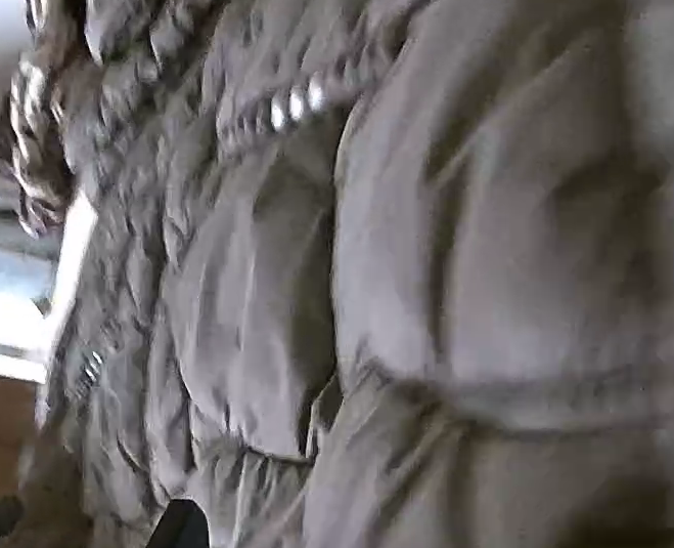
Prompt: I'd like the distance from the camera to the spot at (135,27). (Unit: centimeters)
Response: About 37.4 cm.

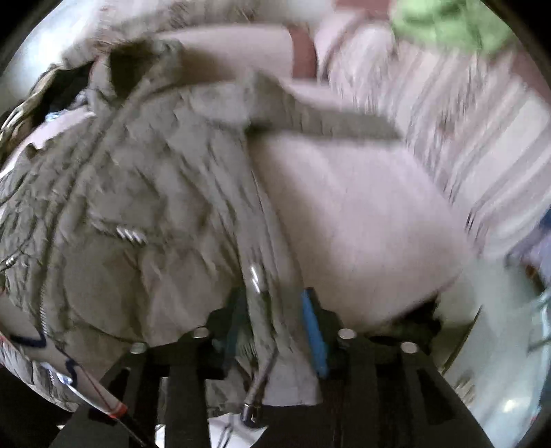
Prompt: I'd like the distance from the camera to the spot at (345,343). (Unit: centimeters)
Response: About 6.8 cm.

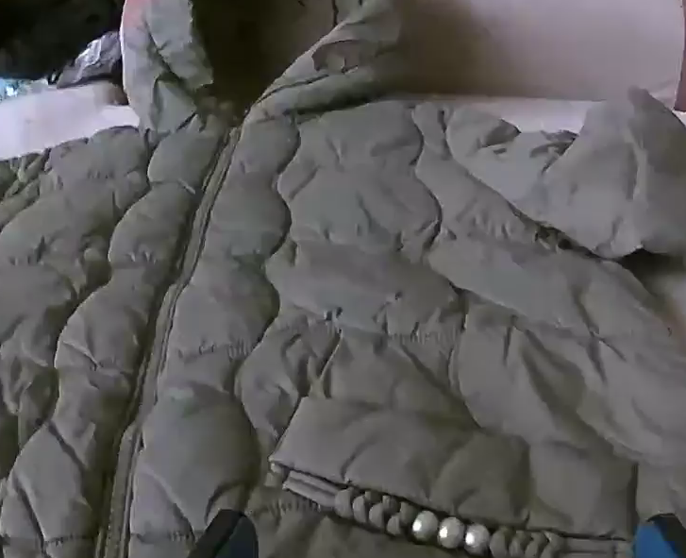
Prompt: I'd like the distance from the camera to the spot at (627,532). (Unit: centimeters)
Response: About 18.7 cm.

